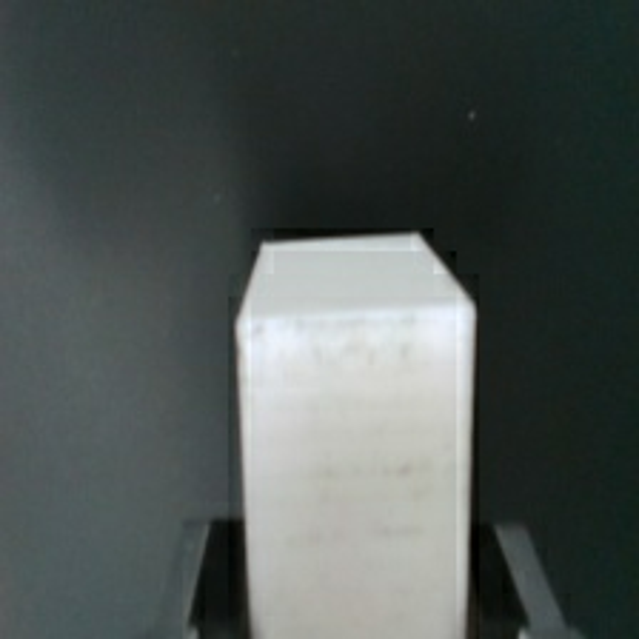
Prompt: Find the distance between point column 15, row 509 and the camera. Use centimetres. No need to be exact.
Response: 11 centimetres.

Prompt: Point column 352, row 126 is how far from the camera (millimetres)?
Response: 98 millimetres.

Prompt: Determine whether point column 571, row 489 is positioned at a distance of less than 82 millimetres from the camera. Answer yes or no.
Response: No.

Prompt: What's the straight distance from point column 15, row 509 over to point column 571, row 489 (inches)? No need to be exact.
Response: 6 inches.

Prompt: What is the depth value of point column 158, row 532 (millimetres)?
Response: 118 millimetres.

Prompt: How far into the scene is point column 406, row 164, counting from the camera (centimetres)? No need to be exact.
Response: 10 centimetres.

